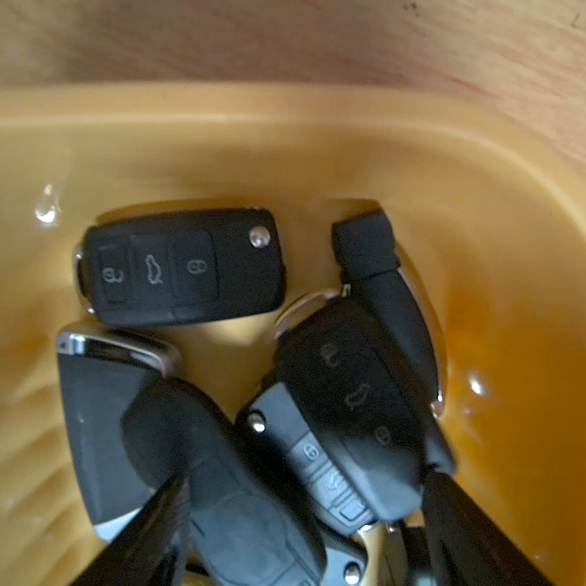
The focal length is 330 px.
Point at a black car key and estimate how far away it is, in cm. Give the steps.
Location: (186, 267)
Edges: (77, 278), (281, 257)
Span in pixels = √((281 − 77)² + (278 − 257)²) = 205 px
Real span ≈ 6.6 cm
Depth = focal length × real span / span in pixels = 330 × 6.6 / 205 = 10.6 cm
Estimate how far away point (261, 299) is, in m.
0.11
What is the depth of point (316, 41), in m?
0.11
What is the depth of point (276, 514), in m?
0.10
